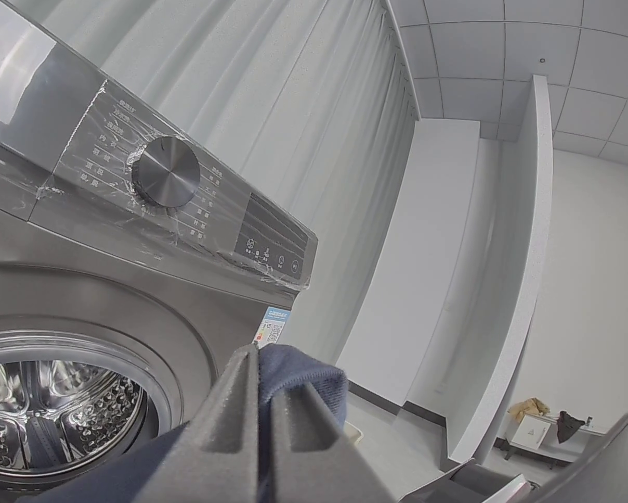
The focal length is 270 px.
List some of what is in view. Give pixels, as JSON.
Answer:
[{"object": "drum", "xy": [29, 417]}]

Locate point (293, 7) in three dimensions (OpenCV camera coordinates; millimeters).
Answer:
(-39, -1109, 933)

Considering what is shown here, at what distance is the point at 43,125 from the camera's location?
0.109 metres

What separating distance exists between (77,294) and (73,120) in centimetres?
14.7

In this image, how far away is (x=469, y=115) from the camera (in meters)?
2.641

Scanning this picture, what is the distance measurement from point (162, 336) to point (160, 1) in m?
0.873

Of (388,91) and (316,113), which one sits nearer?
(316,113)

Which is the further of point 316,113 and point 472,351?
point 472,351

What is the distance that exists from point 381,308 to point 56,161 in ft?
8.806

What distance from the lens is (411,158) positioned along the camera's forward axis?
114.08 inches

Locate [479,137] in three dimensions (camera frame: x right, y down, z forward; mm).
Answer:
(1905, -1179, 2691)

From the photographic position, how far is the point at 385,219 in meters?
2.654

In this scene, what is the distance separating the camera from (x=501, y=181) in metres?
2.666

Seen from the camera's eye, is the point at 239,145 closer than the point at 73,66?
No

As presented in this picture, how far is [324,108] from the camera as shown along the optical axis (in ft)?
4.365

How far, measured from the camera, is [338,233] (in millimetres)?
1827

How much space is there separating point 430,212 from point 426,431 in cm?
201.3

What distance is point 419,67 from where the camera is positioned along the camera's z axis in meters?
2.278
